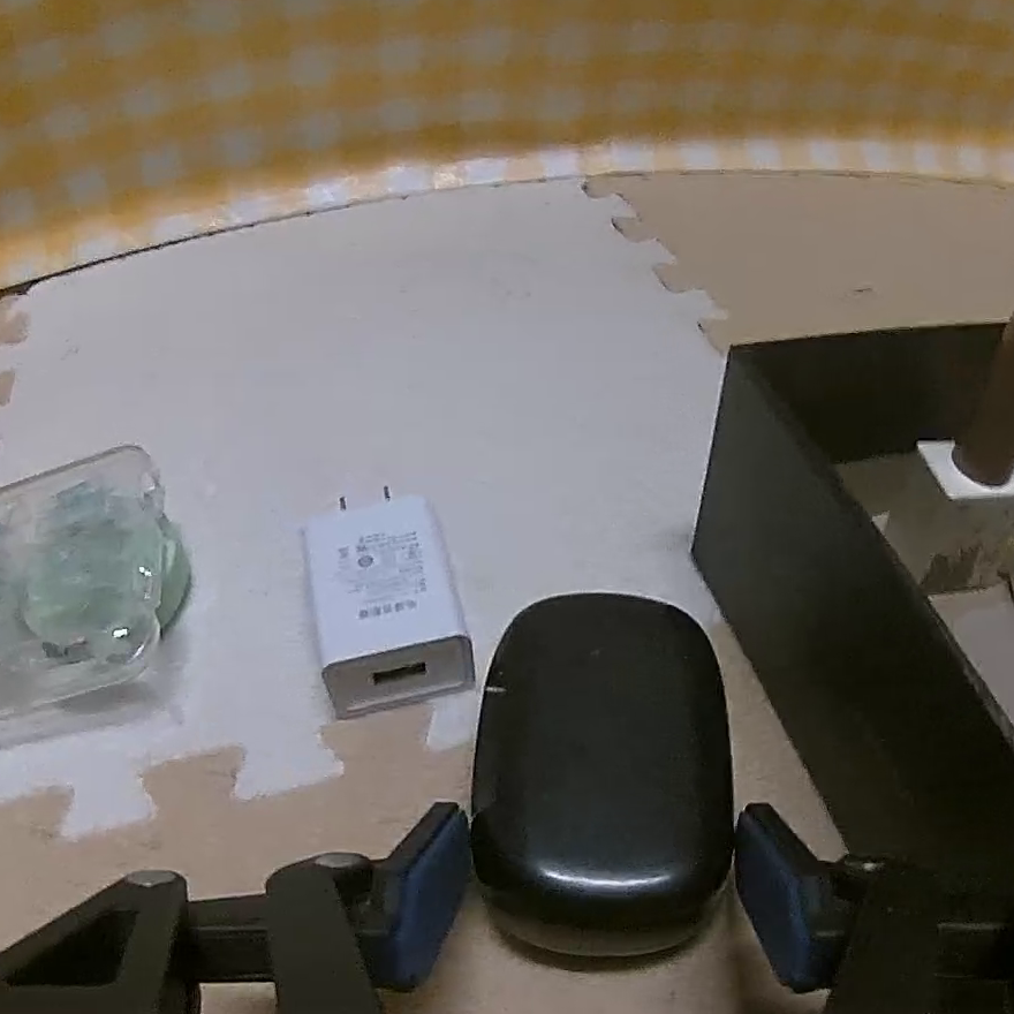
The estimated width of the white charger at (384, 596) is 3.4 cm.
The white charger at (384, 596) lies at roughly 19.7 cm from the camera.
